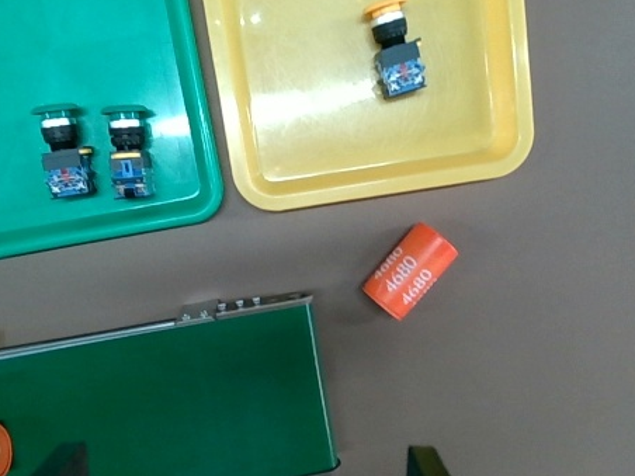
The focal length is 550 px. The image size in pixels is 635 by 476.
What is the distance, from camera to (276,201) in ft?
1.556

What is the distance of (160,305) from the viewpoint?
50.2 cm

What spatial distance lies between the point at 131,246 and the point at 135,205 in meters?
0.038

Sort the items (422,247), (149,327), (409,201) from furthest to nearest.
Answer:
(409,201) > (422,247) > (149,327)

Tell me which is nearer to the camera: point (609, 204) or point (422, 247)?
point (422, 247)

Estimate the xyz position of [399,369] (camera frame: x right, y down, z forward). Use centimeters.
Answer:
(8.0, 12.9, 53.1)

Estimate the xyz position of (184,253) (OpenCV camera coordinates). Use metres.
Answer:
(-0.123, 0.015, 0.499)

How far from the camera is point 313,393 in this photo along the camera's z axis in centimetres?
45.6

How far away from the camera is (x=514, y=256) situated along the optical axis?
0.527m

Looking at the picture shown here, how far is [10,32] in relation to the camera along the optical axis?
461 millimetres

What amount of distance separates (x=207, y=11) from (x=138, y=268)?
0.232m

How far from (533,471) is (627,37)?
42.8 cm

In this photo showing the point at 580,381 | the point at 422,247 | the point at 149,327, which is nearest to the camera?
the point at 149,327

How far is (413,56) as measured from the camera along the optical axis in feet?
1.530

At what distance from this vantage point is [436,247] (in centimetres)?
47.8

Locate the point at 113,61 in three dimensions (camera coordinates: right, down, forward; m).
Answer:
(-0.179, -0.155, 0.472)

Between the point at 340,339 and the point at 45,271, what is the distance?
28.4 cm

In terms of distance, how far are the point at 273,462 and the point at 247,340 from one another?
0.112 metres

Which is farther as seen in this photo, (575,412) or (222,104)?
(575,412)

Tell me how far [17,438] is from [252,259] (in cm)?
25.3

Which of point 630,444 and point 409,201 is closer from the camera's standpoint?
point 409,201

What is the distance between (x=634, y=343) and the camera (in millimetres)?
549

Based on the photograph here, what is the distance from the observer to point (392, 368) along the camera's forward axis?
1.739 ft
